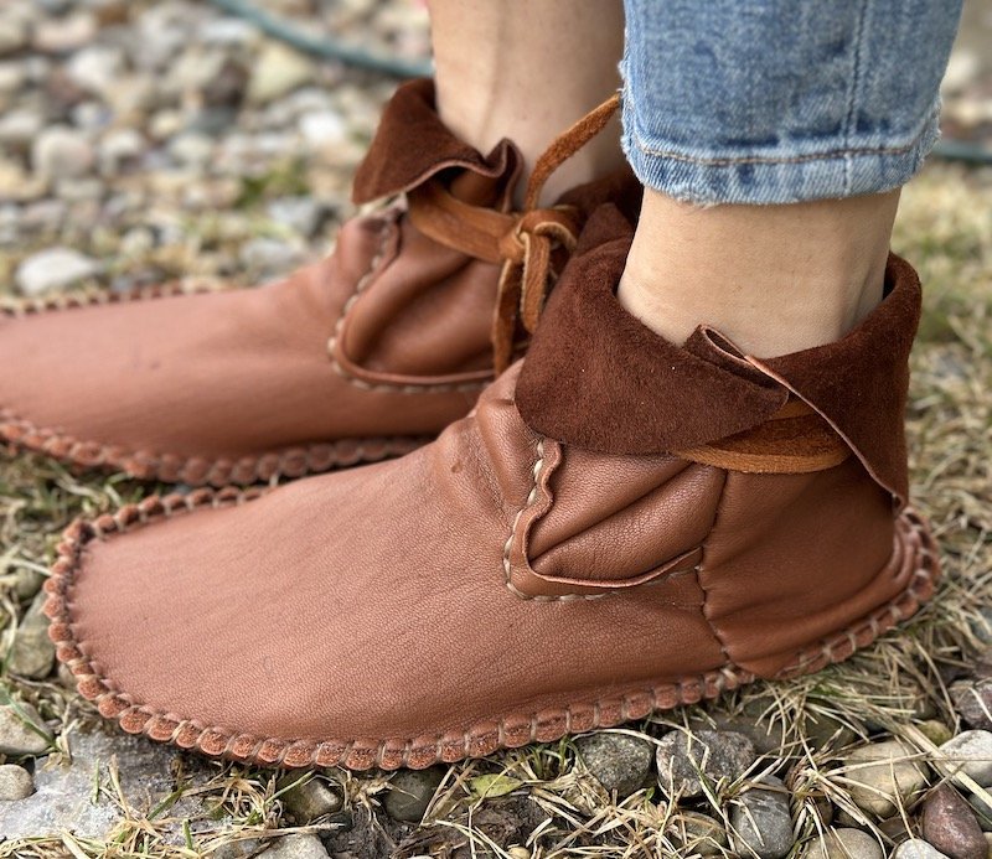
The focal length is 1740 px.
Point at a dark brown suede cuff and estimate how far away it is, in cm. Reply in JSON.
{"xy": [706, 371], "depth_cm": 50.8}
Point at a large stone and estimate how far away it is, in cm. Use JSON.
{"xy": [701, 760], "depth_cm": 57.1}
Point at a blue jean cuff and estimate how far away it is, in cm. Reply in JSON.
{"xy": [779, 167], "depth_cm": 46.6}
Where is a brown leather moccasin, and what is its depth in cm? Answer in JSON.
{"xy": [523, 554], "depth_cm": 54.4}
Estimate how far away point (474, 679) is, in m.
0.558
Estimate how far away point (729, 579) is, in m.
0.559
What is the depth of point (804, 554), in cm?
56.9
